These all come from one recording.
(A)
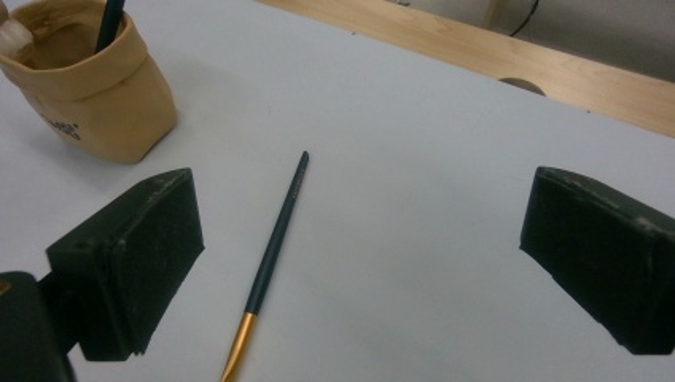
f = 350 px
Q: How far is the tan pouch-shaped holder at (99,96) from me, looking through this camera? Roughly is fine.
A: 0.19 m
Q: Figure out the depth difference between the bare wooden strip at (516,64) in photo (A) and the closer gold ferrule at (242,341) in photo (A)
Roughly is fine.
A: 0.15 m
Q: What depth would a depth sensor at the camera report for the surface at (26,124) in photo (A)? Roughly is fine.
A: 0.25 m
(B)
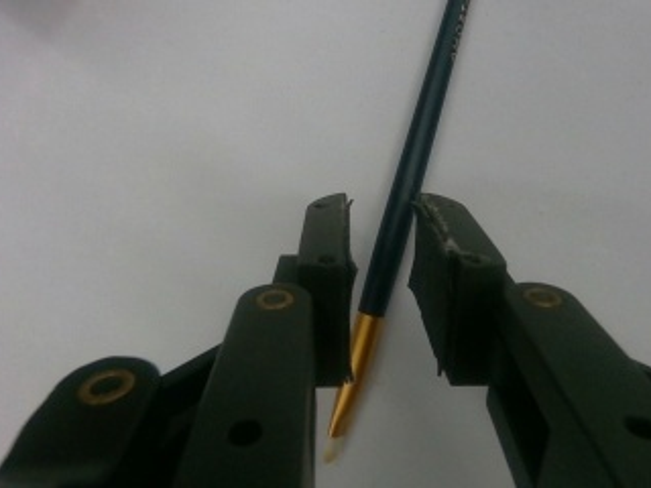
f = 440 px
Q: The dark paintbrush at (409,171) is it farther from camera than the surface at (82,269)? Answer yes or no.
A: no
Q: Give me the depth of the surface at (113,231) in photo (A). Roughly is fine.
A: 0.06 m
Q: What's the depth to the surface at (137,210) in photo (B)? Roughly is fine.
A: 0.14 m
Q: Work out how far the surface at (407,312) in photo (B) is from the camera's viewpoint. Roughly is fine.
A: 0.12 m
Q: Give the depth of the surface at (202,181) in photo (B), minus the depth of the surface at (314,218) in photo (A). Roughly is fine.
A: -0.07 m
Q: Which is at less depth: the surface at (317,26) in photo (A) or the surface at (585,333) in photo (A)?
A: the surface at (585,333) in photo (A)
